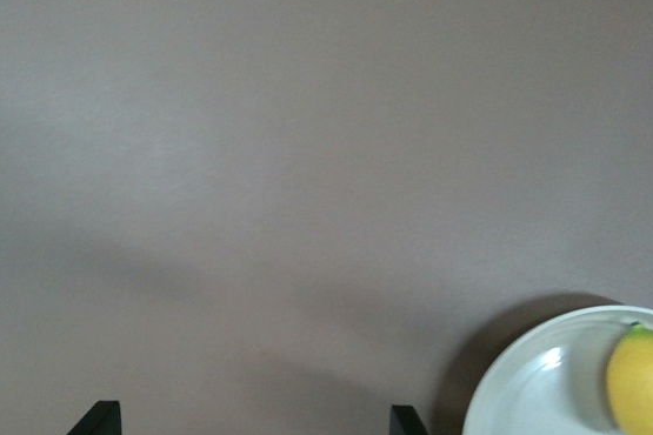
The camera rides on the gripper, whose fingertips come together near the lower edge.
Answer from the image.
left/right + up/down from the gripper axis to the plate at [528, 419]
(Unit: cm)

To center the plate at [528, 419] on the tool axis, the gripper moves 18.2 cm right and 6.8 cm down.

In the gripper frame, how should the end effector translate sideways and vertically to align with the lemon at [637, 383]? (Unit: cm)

The in-plane displacement from the gripper axis to the lemon at [637, 383] amounts to 23.5 cm right and 3.1 cm down.

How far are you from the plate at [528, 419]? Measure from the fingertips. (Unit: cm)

The Euclidean distance from the gripper fingertips to the plate at [528, 419] is 24.5 cm.

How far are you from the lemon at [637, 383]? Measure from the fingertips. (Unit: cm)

The Euclidean distance from the gripper fingertips to the lemon at [637, 383] is 26.6 cm.

